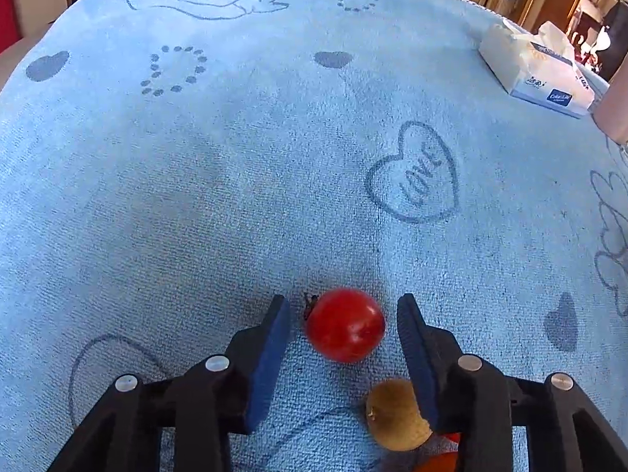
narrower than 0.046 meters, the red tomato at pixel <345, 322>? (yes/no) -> yes
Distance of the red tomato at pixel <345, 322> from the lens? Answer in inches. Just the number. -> 4.2
